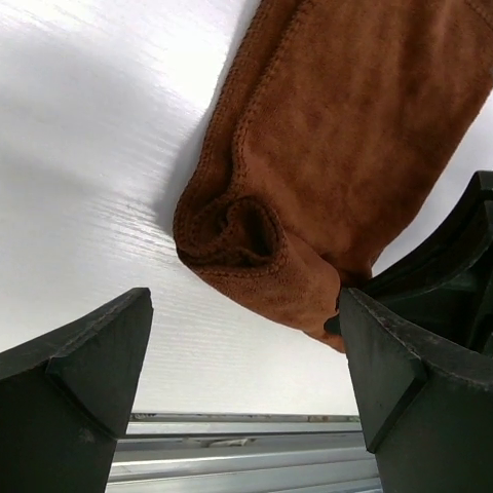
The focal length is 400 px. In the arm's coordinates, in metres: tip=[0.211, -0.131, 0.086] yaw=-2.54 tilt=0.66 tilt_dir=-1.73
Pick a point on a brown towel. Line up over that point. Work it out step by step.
Brown towel: pixel (350, 102)
Where the gripper would land: (184, 233)
Error right in the image ≈ 0.102 m
Error up in the image ≈ 0.059 m
Image right, in the arm's axes = (cos(yaw), sin(yaw)) = (cos(-2.54), sin(-2.54)) = (-0.824, -0.566)
Image up, in the arm's axes = (-sin(yaw), cos(yaw)) = (0.566, -0.824)
Move = error right · image right + error up · image up = 0.102 · (-0.824, -0.566) + 0.059 · (0.566, -0.824) = (-0.051, -0.106) m
Target = tip + move = (0.211, -0.131) + (-0.051, -0.106) = (0.160, -0.237) m
Distance to move = √((-0.051)² + (-0.106)²) = 0.118 m
Lined up before moving (within 0.02 m)? 0.118 ≥ 0.02, so no
